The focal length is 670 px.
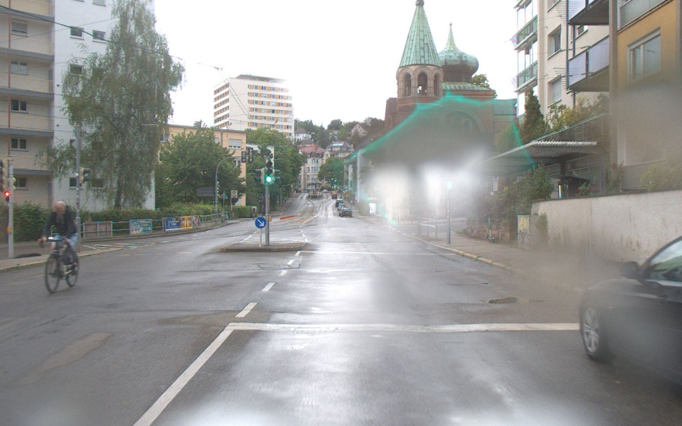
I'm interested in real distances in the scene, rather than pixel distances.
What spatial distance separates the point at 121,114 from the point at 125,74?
7.88 m

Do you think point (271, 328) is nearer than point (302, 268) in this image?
Yes

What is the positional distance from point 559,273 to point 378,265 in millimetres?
4955

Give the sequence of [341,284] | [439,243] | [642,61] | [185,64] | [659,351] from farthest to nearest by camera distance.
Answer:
[185,64] > [439,243] > [642,61] > [341,284] > [659,351]

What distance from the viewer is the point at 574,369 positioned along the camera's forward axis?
6081 mm

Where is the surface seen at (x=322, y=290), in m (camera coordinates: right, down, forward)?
(-0.34, 1.35, 12.30)

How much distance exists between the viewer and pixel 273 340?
7.56 meters

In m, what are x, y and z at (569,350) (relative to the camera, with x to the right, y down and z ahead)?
(2.39, 1.37, 6.93)

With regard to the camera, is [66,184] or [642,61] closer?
[642,61]

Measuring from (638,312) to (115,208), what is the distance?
42572 millimetres

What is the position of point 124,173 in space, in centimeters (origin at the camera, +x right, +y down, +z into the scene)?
(-1500, -264, 4681)

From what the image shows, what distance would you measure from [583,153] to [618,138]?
370 cm

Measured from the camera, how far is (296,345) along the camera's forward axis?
23.8 ft

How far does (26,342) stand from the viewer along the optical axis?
7573 mm

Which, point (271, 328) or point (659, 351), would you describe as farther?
point (271, 328)

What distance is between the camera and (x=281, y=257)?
20.1 metres

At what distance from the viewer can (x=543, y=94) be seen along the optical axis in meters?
40.6

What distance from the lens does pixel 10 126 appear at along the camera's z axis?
161 ft

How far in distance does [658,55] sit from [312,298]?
1684 cm

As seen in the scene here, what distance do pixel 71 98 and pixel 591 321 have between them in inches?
1752

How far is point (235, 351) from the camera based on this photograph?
695 centimetres

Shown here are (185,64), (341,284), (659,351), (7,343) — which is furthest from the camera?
(185,64)

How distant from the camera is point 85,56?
52.2m
